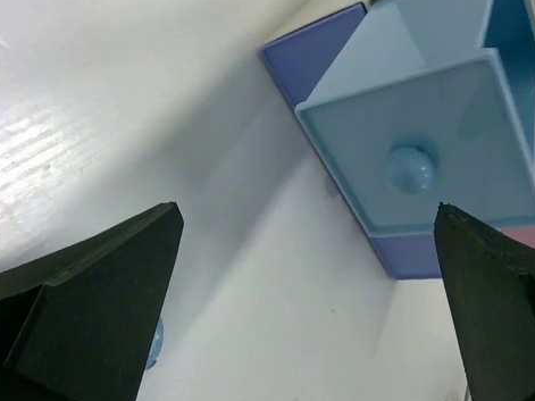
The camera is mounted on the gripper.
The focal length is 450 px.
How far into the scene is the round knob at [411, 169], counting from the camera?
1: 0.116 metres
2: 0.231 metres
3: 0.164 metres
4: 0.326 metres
3
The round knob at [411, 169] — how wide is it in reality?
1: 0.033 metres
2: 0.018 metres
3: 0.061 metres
2
